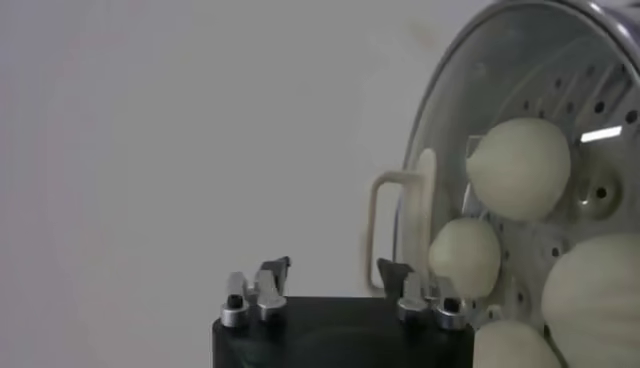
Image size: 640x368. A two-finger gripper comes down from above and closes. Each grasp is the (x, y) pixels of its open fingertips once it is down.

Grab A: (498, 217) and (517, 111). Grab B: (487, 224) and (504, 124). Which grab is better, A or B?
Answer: A

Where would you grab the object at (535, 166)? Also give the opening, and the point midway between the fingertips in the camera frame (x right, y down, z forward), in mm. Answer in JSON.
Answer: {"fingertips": [[506, 220], [547, 117]], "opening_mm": 88, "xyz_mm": [163, -14, 260]}

